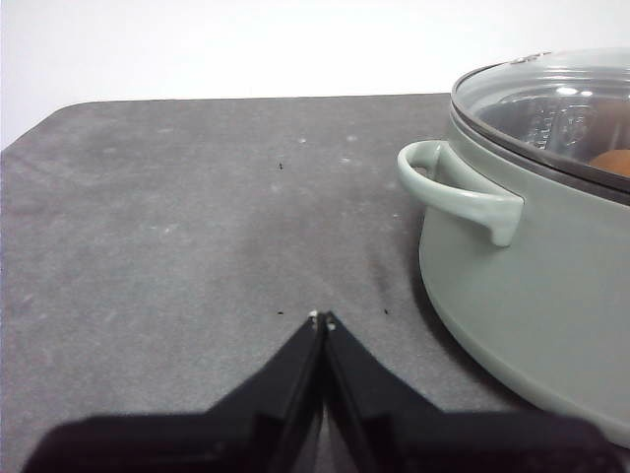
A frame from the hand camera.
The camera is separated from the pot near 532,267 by 20.2 cm.
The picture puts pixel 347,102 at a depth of 72.7 cm.
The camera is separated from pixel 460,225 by 23.7 cm.
